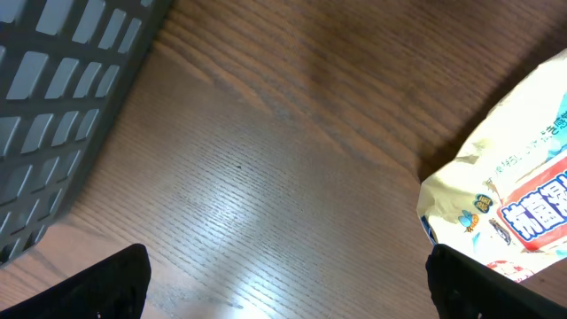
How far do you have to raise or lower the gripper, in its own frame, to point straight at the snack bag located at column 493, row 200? Down 2.0 inches
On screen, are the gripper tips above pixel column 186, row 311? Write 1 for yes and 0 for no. 1
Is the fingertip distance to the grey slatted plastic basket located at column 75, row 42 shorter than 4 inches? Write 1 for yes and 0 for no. 0
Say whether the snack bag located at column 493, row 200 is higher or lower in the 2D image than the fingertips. Higher
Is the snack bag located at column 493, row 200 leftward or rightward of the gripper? Right
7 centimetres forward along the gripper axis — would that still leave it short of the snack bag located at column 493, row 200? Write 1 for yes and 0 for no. 1
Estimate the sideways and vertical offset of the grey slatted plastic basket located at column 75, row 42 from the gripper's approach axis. Left 4.4 inches, up 2.4 inches
